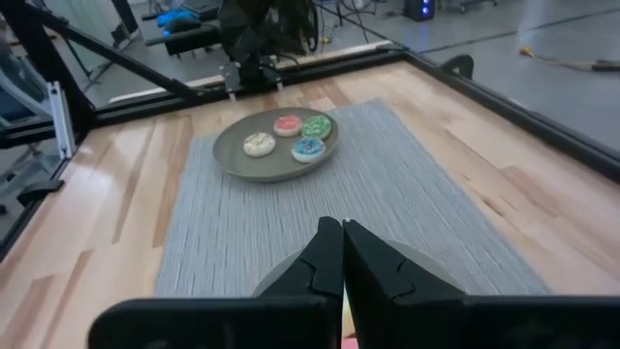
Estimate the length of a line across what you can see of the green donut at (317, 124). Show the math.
True size ≈ 4.5 cm
Edges: (302, 127), (330, 127)
Size in pixels = 330 − 302 = 28 px
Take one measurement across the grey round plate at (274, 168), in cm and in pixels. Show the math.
True size ≈ 19.4 cm
Edges: (214, 156), (337, 134)
Size in pixels = √((337 − 214)² + (156 − 134)²) = 125 px
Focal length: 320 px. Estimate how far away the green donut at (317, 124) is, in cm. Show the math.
Distance = focal length × true size / size in pixels = 320 × 4.5 / 28 = 51.4 cm
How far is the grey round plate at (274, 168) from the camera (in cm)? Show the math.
Distance = focal length × true size / size in pixels = 320 × 19.4 / 125 = 49.7 cm
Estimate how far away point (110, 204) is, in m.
0.442
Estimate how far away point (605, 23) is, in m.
3.315
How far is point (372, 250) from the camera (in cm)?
8.0
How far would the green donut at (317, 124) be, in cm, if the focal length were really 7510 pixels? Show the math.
Distance = focal length × true size / size in pixels = 7510 × 4.5 / 28 = 1207.0 cm
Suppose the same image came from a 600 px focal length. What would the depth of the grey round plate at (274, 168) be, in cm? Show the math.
Distance = focal length × true size / size in pixels = 600 × 19.4 / 125 = 93.1 cm
